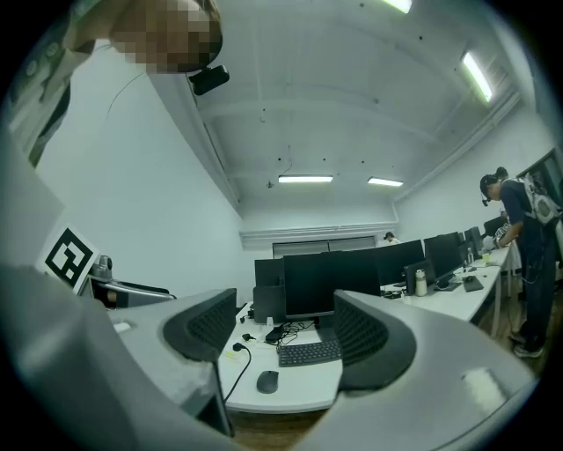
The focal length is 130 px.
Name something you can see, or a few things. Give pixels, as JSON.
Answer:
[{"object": "mouse", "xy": [268, 381]}]

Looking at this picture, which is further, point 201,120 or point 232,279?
point 232,279

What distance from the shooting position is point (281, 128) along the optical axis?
2152 millimetres

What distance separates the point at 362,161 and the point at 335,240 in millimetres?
2394

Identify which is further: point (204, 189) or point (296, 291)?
point (204, 189)

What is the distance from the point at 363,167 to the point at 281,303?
3.767m

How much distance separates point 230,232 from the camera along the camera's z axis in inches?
110.01

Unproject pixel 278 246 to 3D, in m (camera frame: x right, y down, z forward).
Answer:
(-0.099, 0.586, 3.972)

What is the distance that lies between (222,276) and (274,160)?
2.650 m

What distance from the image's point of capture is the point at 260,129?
2146 mm

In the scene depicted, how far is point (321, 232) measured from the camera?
3635 mm

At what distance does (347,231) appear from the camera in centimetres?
369.1

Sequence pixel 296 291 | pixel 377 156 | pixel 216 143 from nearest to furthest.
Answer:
pixel 296 291 → pixel 216 143 → pixel 377 156

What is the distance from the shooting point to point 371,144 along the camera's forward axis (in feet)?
7.818

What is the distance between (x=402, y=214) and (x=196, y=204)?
5.518 m

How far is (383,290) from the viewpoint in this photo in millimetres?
1037

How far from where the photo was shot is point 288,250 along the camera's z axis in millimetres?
3939

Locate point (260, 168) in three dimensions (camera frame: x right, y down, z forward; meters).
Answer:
(-0.498, -1.386, 3.017)
